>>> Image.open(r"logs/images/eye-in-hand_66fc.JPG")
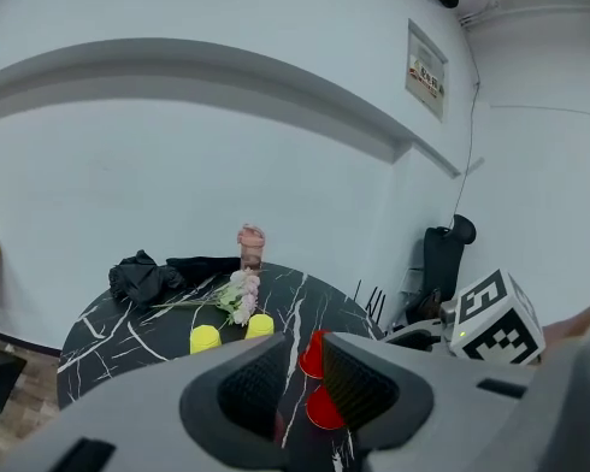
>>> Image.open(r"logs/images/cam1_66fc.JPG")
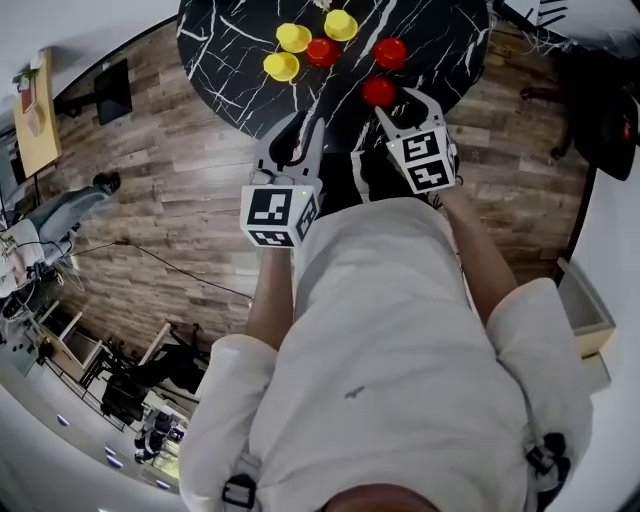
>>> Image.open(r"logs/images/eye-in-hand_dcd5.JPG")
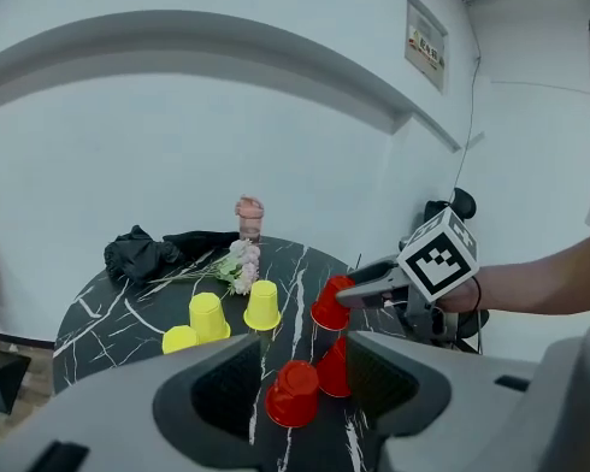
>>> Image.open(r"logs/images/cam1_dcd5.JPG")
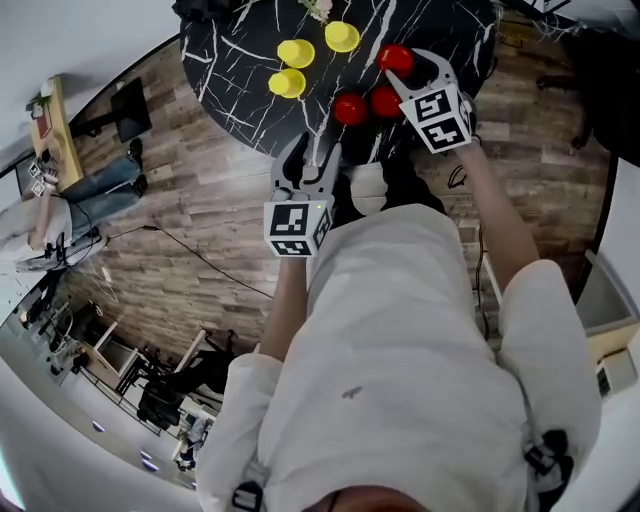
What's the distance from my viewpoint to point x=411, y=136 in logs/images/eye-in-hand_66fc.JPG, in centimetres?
80.9 centimetres

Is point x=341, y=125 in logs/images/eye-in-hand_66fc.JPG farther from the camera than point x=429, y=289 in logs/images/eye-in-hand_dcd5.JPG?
yes

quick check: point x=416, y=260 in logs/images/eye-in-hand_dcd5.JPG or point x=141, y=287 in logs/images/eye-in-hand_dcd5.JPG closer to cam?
point x=416, y=260 in logs/images/eye-in-hand_dcd5.JPG

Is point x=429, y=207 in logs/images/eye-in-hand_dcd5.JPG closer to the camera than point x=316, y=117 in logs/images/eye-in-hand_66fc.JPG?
no

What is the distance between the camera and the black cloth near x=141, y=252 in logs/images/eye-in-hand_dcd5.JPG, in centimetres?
37.7 centimetres

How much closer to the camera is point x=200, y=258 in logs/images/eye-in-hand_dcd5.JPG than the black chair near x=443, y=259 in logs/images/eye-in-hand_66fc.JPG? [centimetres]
48.4 centimetres

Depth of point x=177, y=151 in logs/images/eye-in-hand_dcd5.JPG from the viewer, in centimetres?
55.9 centimetres

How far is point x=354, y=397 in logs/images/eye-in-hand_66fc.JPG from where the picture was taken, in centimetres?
7.0 centimetres

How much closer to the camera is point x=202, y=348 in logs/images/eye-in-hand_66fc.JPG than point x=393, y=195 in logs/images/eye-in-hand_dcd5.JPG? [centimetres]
72.0 centimetres

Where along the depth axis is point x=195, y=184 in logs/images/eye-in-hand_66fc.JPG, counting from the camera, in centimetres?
63.1 centimetres

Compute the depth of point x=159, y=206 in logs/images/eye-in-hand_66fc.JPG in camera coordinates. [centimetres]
59.7 centimetres

